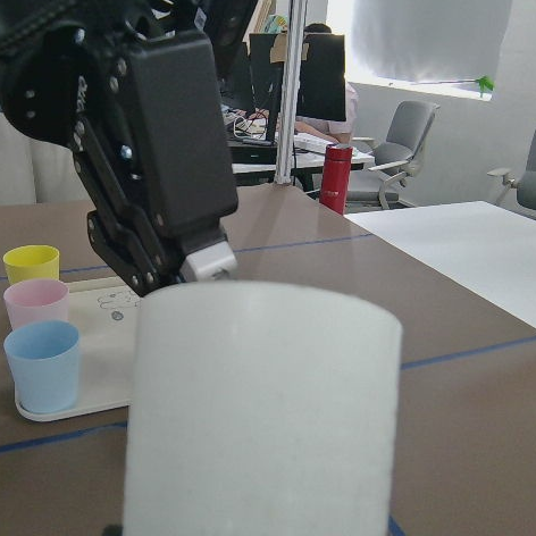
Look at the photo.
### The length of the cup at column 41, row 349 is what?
9.7 cm.

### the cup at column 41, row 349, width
6.8 cm.

